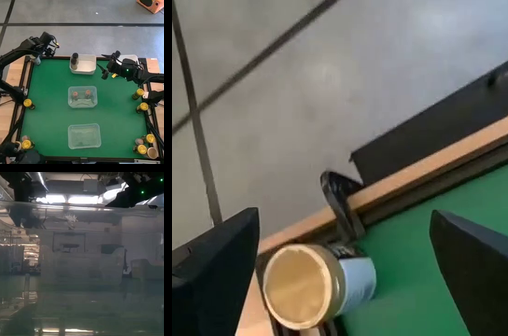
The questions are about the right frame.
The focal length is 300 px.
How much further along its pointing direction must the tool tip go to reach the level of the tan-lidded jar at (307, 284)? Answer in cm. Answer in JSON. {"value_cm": 7.9}
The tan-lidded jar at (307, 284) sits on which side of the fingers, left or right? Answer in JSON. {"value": "left"}
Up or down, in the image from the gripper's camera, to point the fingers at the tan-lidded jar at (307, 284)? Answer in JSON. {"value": "down"}
